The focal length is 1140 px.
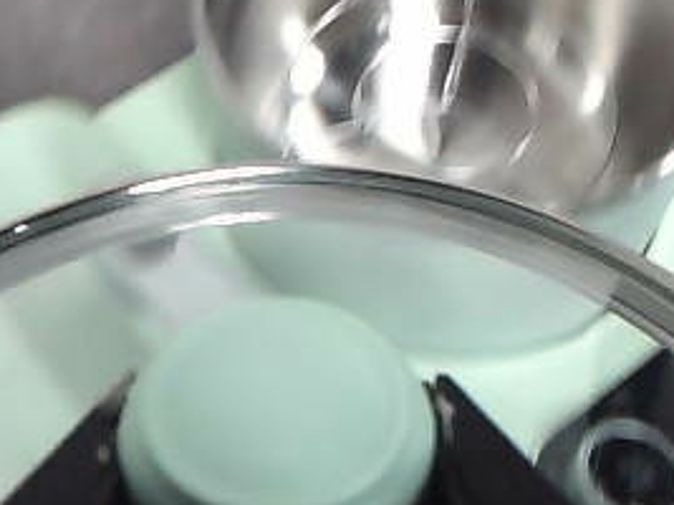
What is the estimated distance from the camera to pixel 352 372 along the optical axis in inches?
4.10

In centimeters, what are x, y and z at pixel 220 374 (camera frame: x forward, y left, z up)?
(10.4, 1.0, -1.1)

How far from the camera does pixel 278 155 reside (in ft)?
0.987

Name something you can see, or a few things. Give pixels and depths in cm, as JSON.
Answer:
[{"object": "small steamer", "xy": [460, 34], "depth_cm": 39.8}]

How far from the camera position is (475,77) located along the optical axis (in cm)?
39.6

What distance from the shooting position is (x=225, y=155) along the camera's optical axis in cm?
34.3

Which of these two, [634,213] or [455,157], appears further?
[455,157]

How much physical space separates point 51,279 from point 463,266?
0.069 m

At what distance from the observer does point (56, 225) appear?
0.173m

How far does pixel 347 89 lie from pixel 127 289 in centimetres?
21.6

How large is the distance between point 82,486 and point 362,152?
0.961ft

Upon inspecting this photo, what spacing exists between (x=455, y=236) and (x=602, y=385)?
0.652ft

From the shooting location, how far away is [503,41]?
0.397 metres

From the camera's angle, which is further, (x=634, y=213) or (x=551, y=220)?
(x=634, y=213)

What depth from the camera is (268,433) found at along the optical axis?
0.323 feet

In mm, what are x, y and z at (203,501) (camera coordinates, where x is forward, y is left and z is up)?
(93, 11, -20)

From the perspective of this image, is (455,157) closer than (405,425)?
No

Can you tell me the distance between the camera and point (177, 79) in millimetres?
421
